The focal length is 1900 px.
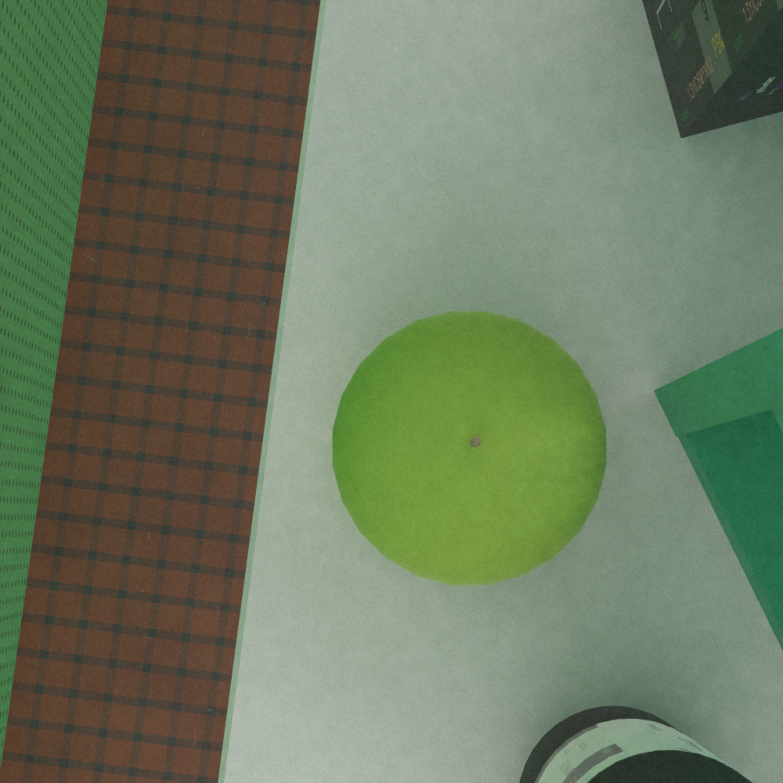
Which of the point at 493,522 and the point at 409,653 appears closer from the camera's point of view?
the point at 493,522

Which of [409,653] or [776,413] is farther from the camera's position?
[409,653]

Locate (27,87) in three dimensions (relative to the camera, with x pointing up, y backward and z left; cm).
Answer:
(18.6, -116.0, 22.3)

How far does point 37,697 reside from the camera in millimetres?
1362

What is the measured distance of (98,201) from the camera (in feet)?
4.549

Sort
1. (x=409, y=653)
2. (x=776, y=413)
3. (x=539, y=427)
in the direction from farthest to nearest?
1. (x=409, y=653)
2. (x=539, y=427)
3. (x=776, y=413)

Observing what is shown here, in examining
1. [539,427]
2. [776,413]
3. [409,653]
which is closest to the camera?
[776,413]

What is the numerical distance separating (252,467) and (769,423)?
0.823m

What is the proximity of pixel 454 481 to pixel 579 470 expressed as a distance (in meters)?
0.037

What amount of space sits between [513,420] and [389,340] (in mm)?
48

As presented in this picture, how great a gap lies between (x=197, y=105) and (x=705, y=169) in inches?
32.97

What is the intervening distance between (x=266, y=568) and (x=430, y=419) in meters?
0.098

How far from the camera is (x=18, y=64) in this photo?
1.129 m

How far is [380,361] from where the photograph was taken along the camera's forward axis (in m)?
0.541

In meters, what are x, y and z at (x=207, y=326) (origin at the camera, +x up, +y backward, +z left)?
(0.048, -1.381, 0.134)

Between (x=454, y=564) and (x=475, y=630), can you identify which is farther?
(x=475, y=630)

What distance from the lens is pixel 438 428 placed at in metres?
0.523

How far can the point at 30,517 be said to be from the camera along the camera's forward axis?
1352 millimetres

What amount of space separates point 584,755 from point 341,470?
0.106 meters

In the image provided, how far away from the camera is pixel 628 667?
1.940 feet

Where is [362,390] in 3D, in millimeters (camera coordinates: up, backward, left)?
(0, -540, 8)

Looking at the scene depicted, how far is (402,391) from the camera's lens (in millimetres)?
529

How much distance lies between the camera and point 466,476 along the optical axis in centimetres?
52.1
